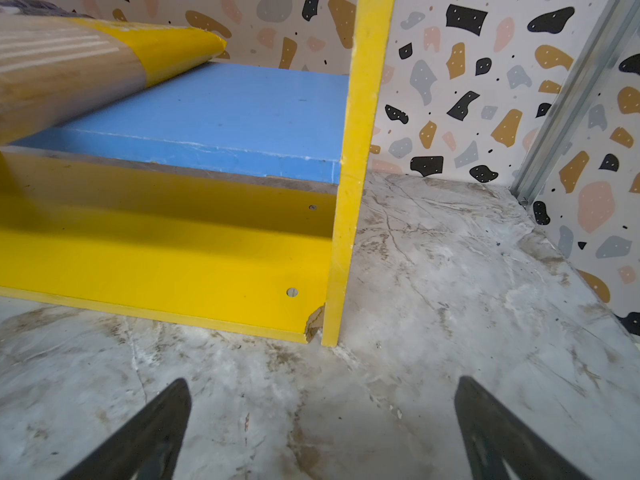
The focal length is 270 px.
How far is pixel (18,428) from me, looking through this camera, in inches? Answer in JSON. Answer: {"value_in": 6.3}
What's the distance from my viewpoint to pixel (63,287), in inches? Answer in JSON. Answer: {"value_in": 8.8}
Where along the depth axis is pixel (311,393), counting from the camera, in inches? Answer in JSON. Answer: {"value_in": 7.3}
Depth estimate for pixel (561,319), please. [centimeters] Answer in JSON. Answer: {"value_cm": 24.5}
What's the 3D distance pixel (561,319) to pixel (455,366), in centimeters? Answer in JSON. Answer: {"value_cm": 12.6}
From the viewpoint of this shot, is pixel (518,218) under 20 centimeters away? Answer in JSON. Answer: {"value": false}
